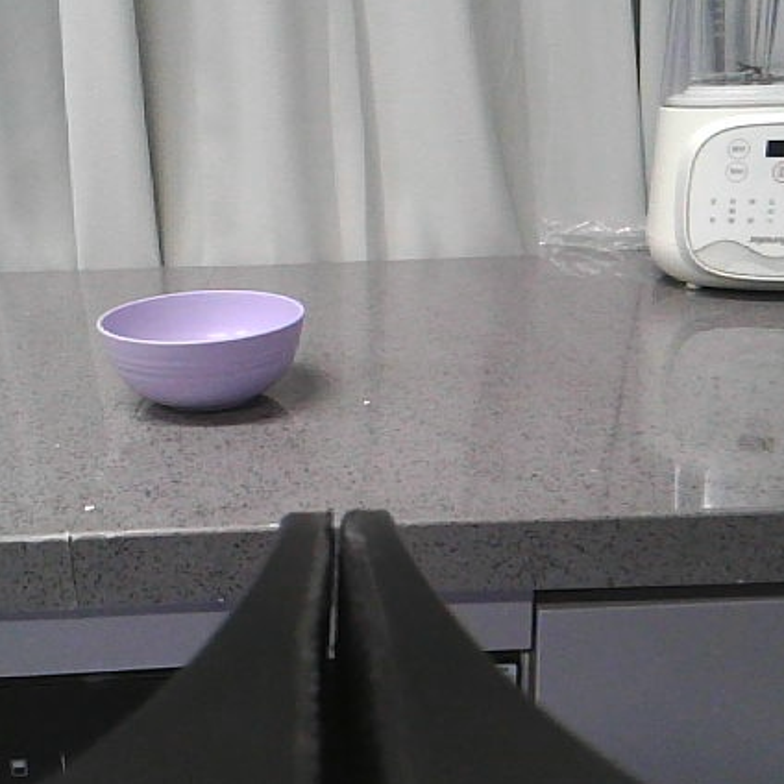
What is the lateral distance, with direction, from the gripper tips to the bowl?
76 millimeters left.
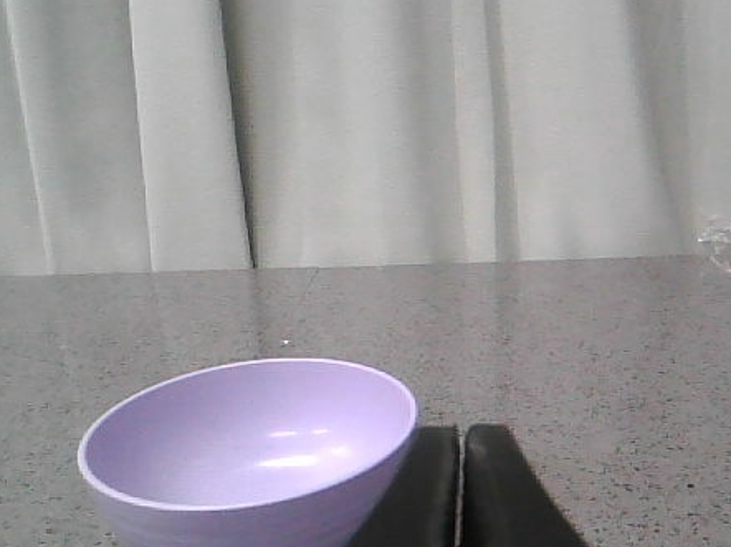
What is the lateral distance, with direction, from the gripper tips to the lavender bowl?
101 millimeters left.
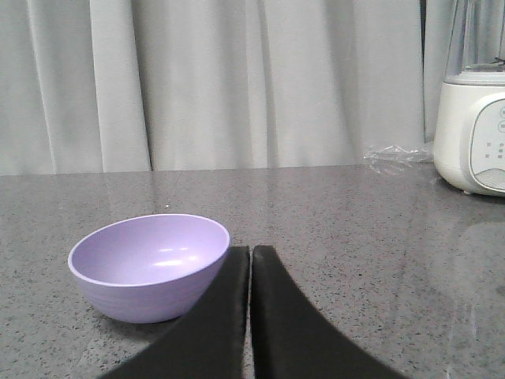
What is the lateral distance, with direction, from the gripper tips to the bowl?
101 millimeters left.
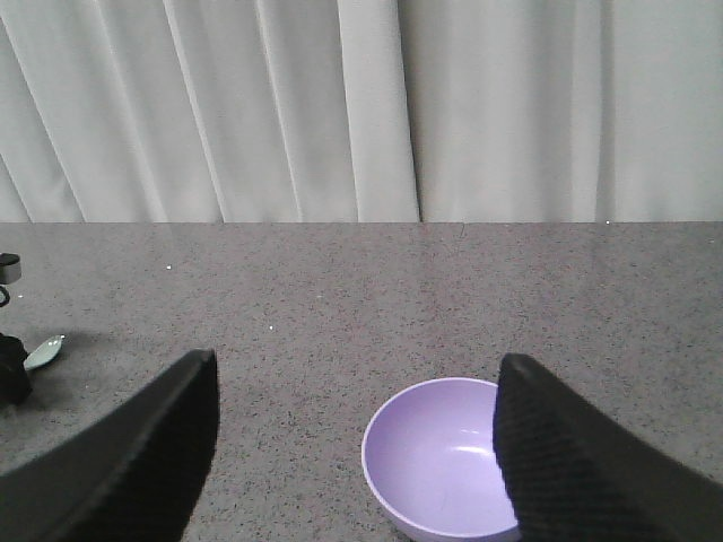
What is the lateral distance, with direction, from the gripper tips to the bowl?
56 millimeters right.
